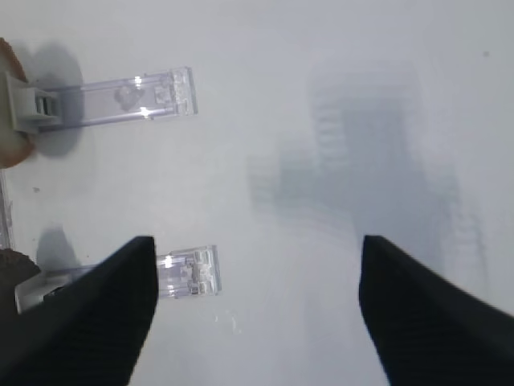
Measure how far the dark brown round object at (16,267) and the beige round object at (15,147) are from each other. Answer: 8.6 centimetres.
